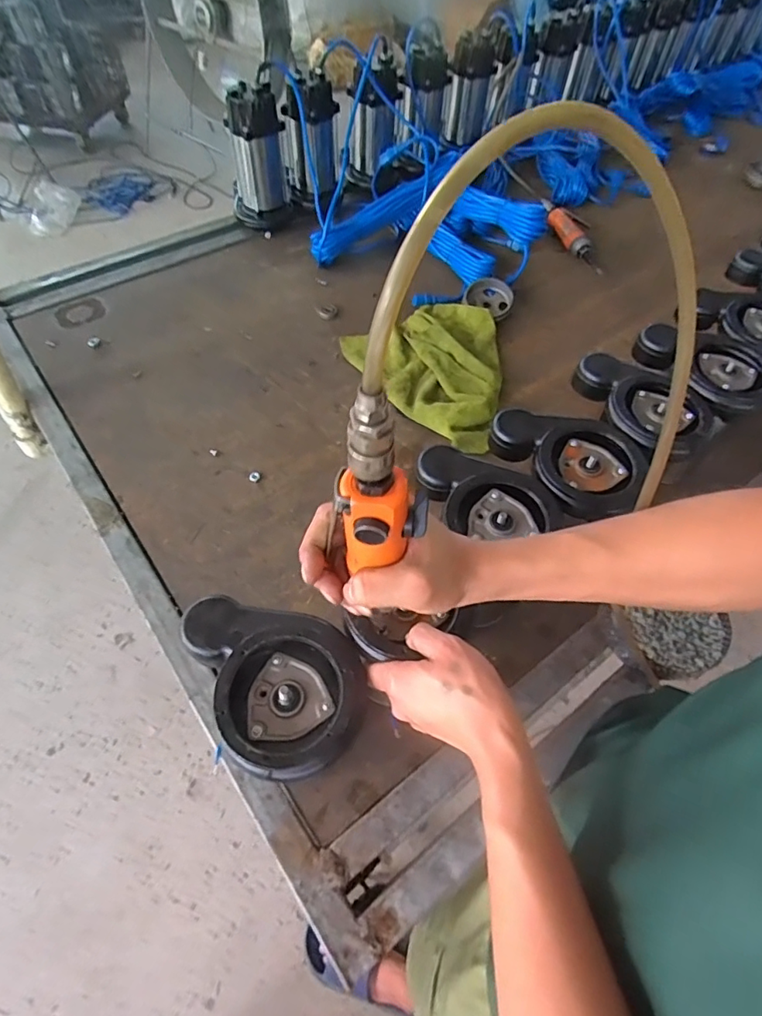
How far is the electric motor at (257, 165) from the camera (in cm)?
105.4
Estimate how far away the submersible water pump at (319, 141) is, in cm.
107.6
